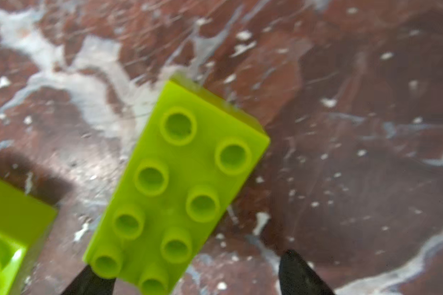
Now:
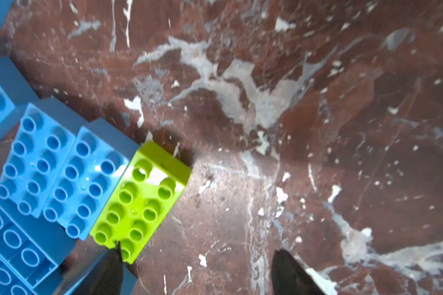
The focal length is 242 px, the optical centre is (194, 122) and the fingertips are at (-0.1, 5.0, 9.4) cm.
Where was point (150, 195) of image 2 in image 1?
out of view
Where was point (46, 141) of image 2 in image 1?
out of view
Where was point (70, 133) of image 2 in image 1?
out of view
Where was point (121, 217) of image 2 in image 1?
out of view
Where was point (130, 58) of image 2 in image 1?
out of view
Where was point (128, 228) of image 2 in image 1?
out of view
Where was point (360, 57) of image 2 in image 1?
[277, 24]
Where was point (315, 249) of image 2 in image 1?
out of view
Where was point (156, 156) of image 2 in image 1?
out of view
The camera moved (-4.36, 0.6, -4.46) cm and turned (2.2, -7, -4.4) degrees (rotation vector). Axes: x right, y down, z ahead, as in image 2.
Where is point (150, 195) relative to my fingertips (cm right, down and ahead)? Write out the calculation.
Match in image 1: out of view, so can't triangulate
Depth by eye ≈ 13.5 cm
Right of the camera ≈ -2.4 cm
Down from the camera ≈ 3.8 cm
Offset = (right, down, depth) - fingertips = (-2.4, 3.8, 13.5) - (-0.1, 5.0, 9.4) = (-2.3, -1.2, 4.1) cm
If I closed now, would that point be between the fingertips? no
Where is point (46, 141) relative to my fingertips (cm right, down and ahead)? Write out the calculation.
Match in image 1: out of view, so can't triangulate
Depth by eye ≈ 13.2 cm
Right of the camera = (x - centre x) * depth / focal length = (46 - 194) * 13.2 / 242 = -8.1 cm
Down from the camera = (y - centre y) * depth / focal length = (141 - 122) * 13.2 / 242 = 1.0 cm
Offset = (right, down, depth) - fingertips = (-8.1, 1.0, 13.2) - (-0.1, 5.0, 9.4) = (-8.0, -4.0, 3.8) cm
If I closed now, would that point be between the fingertips? no
